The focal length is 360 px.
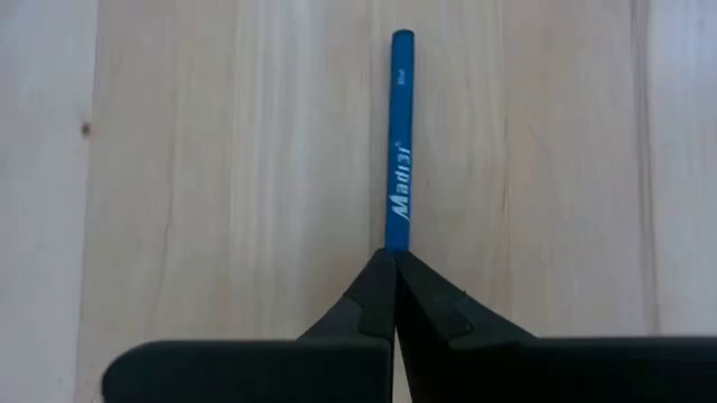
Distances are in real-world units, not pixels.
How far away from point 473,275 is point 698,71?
0.350ft

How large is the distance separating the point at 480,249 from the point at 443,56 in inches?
2.59

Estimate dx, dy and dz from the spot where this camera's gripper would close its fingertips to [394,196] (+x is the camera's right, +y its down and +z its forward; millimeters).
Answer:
(0, -22, 2)

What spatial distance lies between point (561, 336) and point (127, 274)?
14.1 centimetres

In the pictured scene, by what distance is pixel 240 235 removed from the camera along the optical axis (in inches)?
4.56

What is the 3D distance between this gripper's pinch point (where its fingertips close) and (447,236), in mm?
22

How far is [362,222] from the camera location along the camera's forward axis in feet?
0.39

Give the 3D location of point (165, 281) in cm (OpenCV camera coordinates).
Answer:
(-6.2, 2.4, 11.4)

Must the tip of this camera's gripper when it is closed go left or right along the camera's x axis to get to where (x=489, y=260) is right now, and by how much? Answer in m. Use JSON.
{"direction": "right", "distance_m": 0.031}

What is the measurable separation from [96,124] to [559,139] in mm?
153

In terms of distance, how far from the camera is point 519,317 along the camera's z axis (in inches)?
4.61

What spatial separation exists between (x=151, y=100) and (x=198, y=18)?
0.03m

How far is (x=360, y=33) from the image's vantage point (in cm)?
12.2

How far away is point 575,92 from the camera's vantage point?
0.12 meters

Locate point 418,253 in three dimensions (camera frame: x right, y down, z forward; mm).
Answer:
(18, 16, 117)

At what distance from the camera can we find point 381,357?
0.04m

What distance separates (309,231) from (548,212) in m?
0.08

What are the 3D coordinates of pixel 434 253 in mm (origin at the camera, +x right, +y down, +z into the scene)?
(24, 16, 118)

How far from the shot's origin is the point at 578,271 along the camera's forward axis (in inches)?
4.67

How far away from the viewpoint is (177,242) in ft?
0.38

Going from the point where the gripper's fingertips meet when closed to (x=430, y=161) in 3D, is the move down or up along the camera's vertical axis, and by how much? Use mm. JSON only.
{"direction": "up", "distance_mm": 33}

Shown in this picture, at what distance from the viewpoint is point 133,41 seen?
0.12 meters
